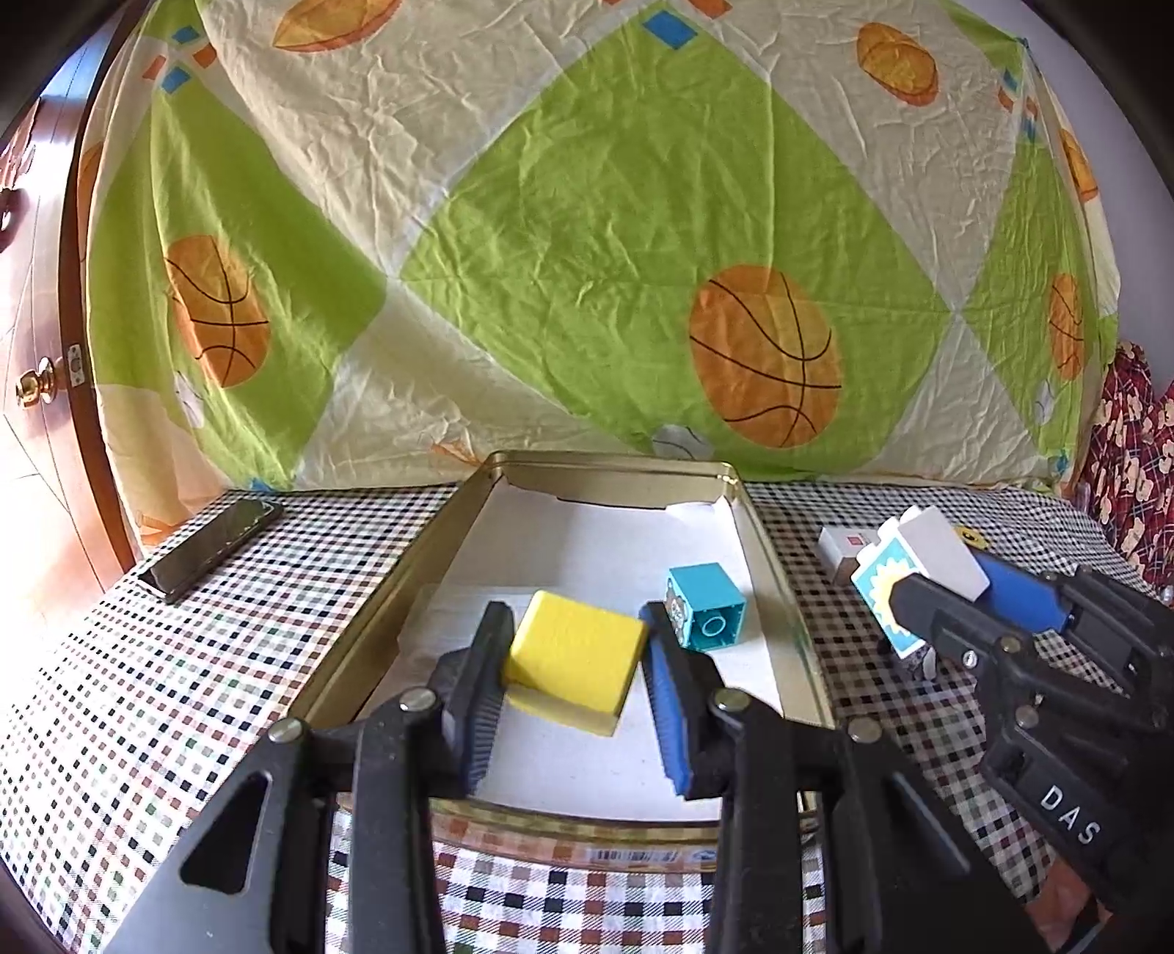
**Question:** Which of the gold tin tray @ (332, 697) or the yellow cube @ (572, 660) is the shorter distance from the camera?
**Answer:** The yellow cube

**Question:** how wide would u say the yellow cube @ (572, 660) is
(Unit: centimetres) Round it.
**Answer:** About 3 centimeters

